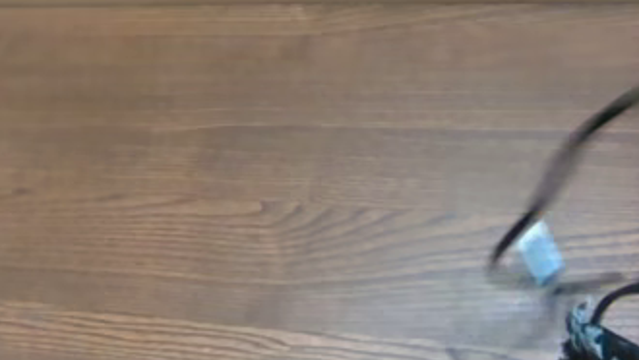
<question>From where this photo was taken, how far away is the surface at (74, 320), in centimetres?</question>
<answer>60.0 cm</answer>
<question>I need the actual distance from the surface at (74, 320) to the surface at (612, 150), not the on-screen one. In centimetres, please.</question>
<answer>54.7 cm</answer>
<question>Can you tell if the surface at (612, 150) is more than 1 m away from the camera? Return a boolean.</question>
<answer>False</answer>
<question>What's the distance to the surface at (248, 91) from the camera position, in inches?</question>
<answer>27.3 in</answer>
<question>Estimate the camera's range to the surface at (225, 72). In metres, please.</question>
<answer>0.709 m</answer>
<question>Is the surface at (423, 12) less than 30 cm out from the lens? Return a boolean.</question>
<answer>False</answer>
